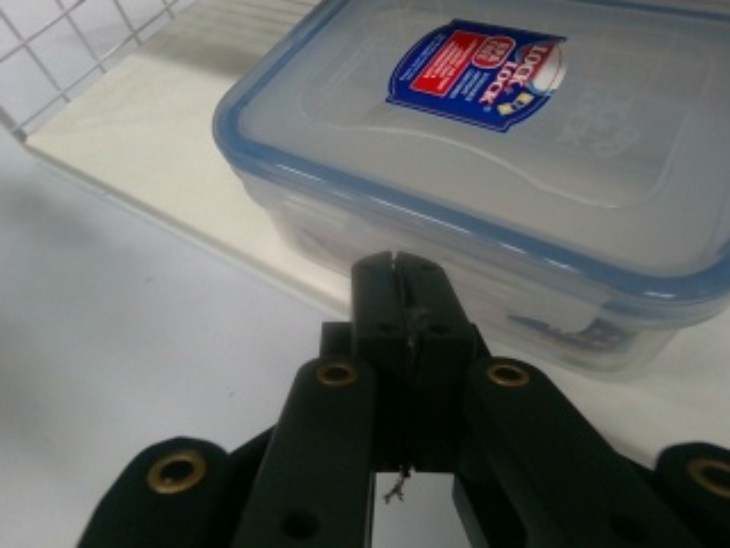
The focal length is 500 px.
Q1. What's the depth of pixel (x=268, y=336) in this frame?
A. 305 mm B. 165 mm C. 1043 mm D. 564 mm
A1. B

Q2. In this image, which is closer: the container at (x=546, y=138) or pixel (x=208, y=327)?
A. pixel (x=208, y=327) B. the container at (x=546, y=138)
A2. B

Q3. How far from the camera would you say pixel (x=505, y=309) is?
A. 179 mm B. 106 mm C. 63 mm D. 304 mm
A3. B

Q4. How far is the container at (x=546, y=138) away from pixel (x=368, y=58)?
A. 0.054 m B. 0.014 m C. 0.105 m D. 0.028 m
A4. A

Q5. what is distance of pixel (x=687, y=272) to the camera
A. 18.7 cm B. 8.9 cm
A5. B

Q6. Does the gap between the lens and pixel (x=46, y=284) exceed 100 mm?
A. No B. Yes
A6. B

